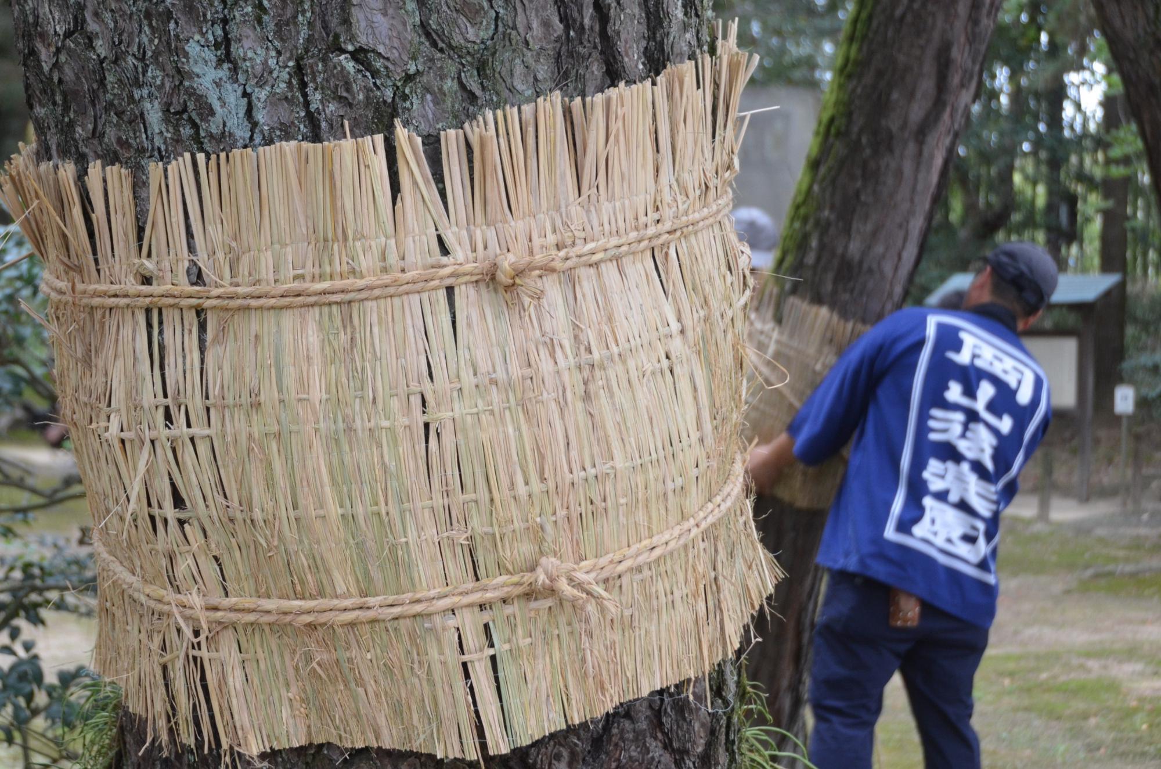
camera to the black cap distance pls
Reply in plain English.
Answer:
The distance between the camera and the black cap comes out to 12.9 ft.
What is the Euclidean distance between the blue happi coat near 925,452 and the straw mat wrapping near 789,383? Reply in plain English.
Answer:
The straw mat wrapping near 789,383 lies at a distance from the blue happi coat near 925,452 of about 1.4 ft.
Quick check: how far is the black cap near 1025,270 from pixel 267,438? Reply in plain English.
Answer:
Between the black cap near 1025,270 and pixel 267,438, the distance is 7.6 ft.
